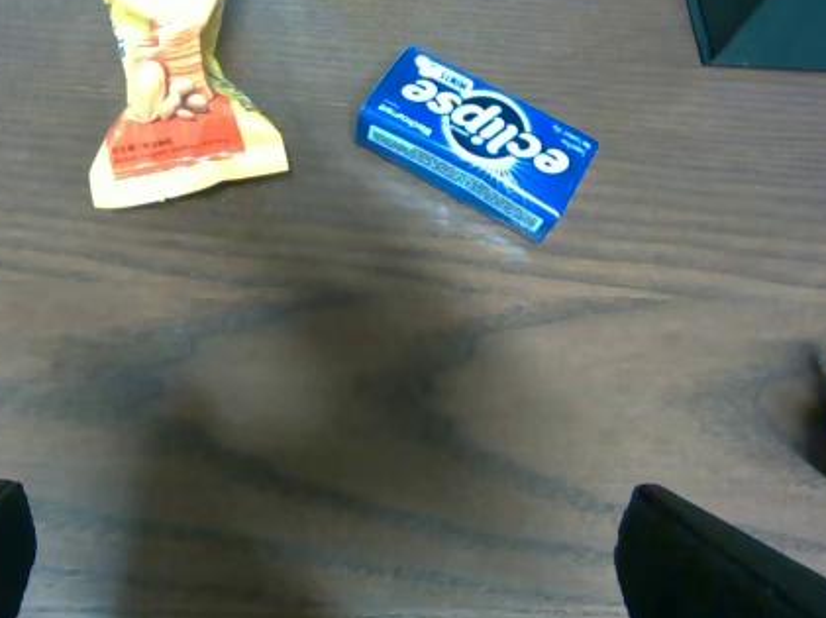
Imagine arms parked at each side of the frame. Which arm, right or left, would need to stretch less to reach the yellow-orange snack packet seen at <191, 136>?
A. left B. right
A. left
Hooking the yellow-orange snack packet seen at <191, 136> and towing it leftward across the picture would take it which way, away from the centre or toward the centre?
A. toward the centre B. away from the centre
B. away from the centre
